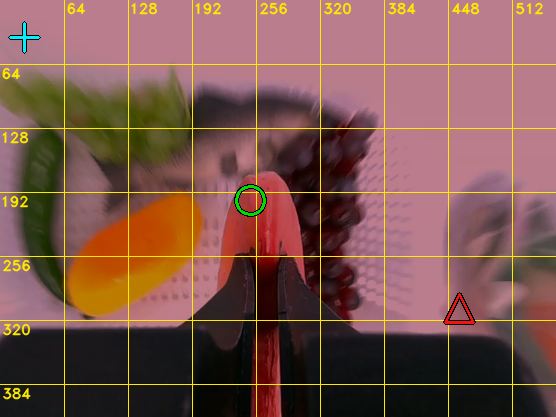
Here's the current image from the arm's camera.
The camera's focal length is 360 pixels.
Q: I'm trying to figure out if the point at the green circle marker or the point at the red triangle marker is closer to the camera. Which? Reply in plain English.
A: The point at the green circle marker, by the look of it.
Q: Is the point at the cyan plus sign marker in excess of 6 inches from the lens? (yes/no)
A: yes
